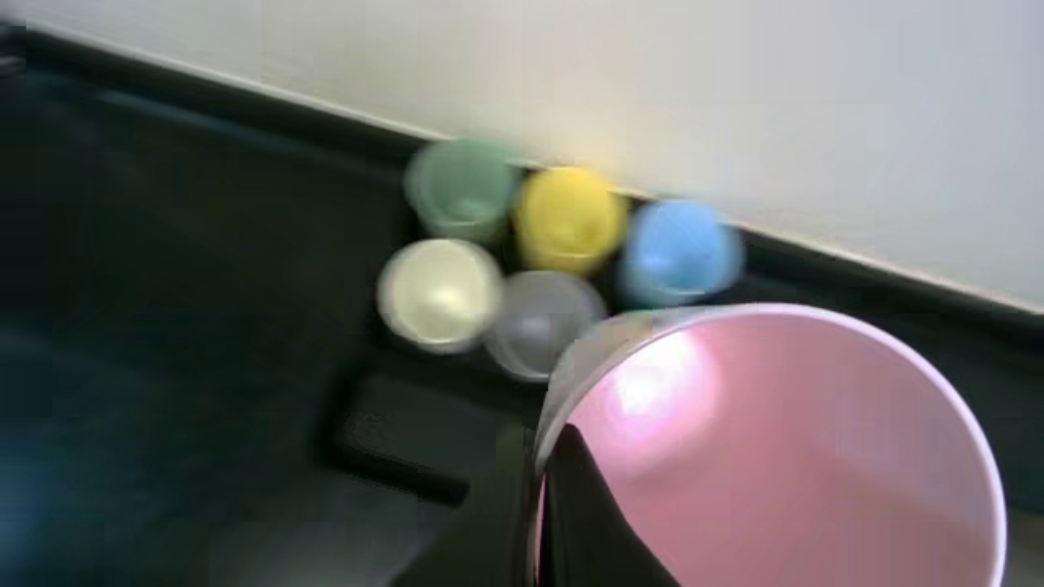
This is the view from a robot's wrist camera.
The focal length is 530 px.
Q1. If a robot cleared objects in order of distance from the camera, nearest first, would the yellow cup seen at (x=571, y=212) be cleared before the pink cup seen at (x=785, y=437)?
A1. no

Q2. Suppose the yellow cup seen at (x=571, y=212) and the pink cup seen at (x=785, y=437) were aligned directly in front of the lens, one behind the other. Which would hide the other, the pink cup seen at (x=785, y=437) or the yellow cup seen at (x=571, y=212)?
A2. the pink cup

Q3. Turned a quarter turn clockwise, would the yellow cup seen at (x=571, y=212) sit above the pink cup seen at (x=785, y=437) in the picture?
A3. yes

Q4. Would pushing the yellow cup seen at (x=571, y=212) to the right, as seen from the camera, move it toward the pink cup seen at (x=785, y=437)?
A4. yes

